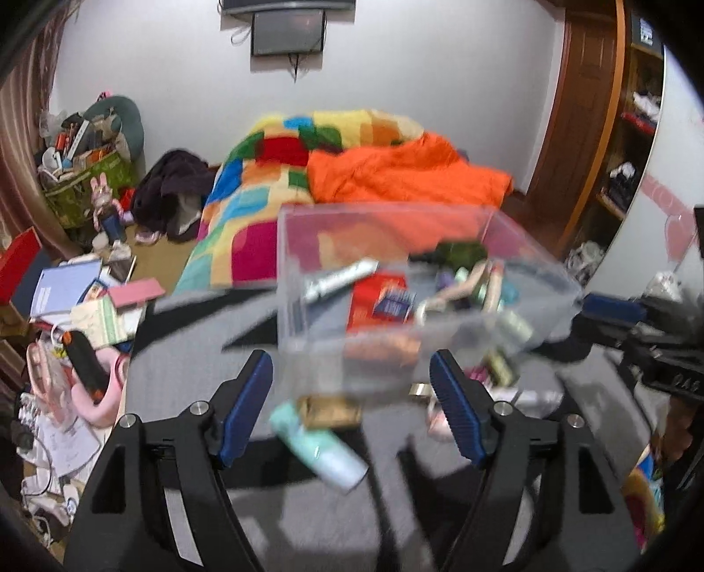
The 3D distance between point column 244, row 390 and the pale mint tube at column 319, row 447 comes to 0.090 meters.
The camera sees the pale mint tube at column 319, row 447 at a depth of 0.143 meters.
Checking point column 554, row 243 against point column 524, row 172, the farther from the camera turns out to be point column 524, row 172.
The distance between the camera and point column 244, row 390 comes out to 0.081 meters.
